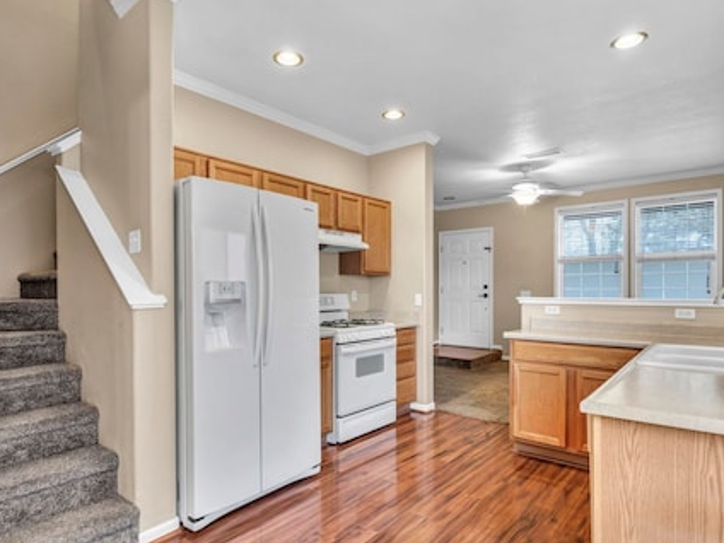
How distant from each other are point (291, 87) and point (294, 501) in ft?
9.25

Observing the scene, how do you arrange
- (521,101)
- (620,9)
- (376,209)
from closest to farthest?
(620,9) < (521,101) < (376,209)

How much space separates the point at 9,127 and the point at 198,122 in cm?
143

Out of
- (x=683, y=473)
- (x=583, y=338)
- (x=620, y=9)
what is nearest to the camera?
(x=683, y=473)

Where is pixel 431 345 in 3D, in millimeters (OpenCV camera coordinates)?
(661, 724, 4505)

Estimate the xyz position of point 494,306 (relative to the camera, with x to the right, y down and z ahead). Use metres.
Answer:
(2.15, 0.58, 7.67)

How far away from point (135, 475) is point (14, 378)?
83cm

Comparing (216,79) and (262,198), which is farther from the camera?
(216,79)

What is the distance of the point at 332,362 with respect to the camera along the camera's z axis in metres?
3.51

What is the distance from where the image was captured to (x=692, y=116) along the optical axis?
4.20 metres

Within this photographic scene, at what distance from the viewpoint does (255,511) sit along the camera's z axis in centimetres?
251

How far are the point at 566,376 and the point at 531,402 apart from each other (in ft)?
0.98

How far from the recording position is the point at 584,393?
305 centimetres

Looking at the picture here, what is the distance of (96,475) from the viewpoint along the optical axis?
216 centimetres

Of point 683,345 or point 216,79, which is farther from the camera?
point 216,79

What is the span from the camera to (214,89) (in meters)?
3.46

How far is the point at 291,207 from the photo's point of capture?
2859mm

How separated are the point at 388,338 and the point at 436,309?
4.45 meters

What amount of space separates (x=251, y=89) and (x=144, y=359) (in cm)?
222

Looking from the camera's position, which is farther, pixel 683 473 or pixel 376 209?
pixel 376 209

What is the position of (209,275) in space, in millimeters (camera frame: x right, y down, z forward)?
(-795, 26, 2398)

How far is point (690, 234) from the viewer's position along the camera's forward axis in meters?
6.24

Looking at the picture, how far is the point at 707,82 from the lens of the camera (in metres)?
3.51
